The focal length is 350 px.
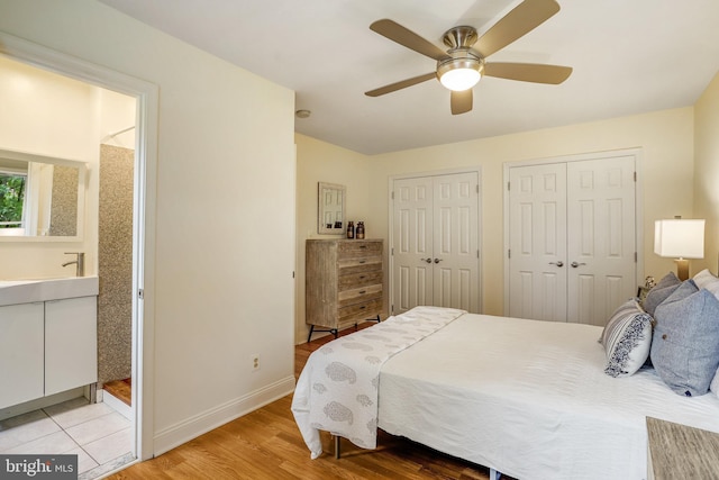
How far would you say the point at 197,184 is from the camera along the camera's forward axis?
7.25 feet

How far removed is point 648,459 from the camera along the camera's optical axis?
0.91 m

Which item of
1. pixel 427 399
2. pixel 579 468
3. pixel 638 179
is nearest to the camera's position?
pixel 579 468

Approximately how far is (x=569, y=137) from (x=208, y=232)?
3.61 m

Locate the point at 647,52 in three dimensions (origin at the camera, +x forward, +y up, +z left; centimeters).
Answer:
(221, 118, -181)

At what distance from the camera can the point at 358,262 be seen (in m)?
4.18

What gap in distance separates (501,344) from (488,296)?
2096 mm

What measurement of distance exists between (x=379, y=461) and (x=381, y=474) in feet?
0.35

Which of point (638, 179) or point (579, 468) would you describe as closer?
point (579, 468)

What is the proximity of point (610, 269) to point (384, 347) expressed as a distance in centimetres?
281

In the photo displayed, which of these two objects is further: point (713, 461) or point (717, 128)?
point (717, 128)

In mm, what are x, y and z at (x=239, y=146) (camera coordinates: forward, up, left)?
(2455, 650, 834)

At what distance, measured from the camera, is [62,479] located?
72.1 inches

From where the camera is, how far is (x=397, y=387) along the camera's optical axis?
1760mm

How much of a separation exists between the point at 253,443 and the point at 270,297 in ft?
3.19

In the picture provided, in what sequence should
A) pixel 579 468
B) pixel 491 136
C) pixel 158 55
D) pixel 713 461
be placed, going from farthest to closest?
pixel 491 136 → pixel 158 55 → pixel 579 468 → pixel 713 461

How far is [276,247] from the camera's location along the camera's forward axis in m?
2.75

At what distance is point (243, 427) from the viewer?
2289 mm

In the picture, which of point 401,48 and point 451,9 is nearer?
point 451,9

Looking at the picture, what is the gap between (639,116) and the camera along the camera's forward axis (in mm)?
3352

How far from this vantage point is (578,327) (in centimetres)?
253

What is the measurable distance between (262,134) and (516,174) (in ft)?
9.36

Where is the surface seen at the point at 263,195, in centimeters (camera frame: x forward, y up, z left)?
(263, 34, 72)
